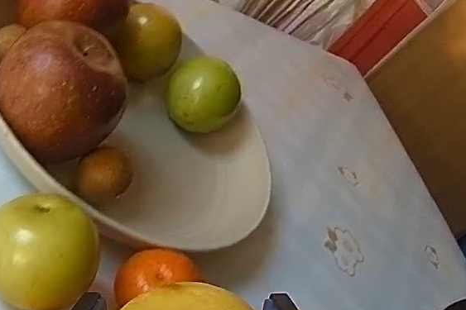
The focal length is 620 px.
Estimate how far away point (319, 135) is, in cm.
53.4
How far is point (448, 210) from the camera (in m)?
0.929
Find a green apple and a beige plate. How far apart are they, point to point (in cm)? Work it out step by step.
Green apple: pixel (40, 243), depth ≈ 22.2 cm
Beige plate: pixel (197, 194), depth ≈ 36.2 cm
Gap across the image ≈ 6.1 cm
Depth gap = 36.2 - 22.2 = 14.0 cm
Straight-line distance = sqrt(gap across the image^2 + depth gap^2) = sqrt(6.1^2 + 14.0^2) = 15.3 cm
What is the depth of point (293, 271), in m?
0.385
